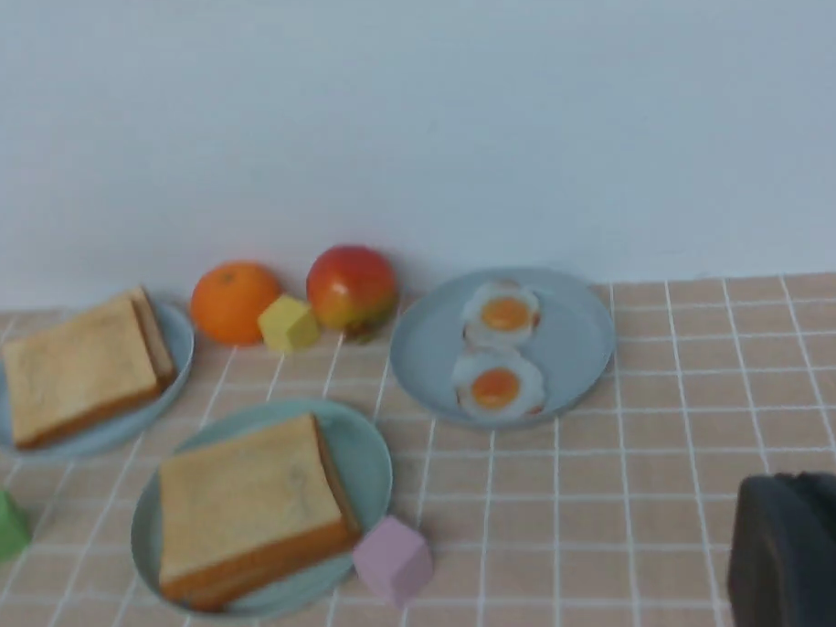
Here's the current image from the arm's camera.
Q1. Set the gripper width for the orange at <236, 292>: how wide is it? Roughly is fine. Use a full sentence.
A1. The width across the orange at <236, 292> works out to 64 mm.

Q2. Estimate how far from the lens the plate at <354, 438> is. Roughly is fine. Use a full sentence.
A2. The photo places the plate at <354, 438> at a depth of 637 mm.

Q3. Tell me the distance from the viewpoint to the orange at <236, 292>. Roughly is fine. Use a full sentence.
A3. The range from the camera to the orange at <236, 292> is 724 mm.

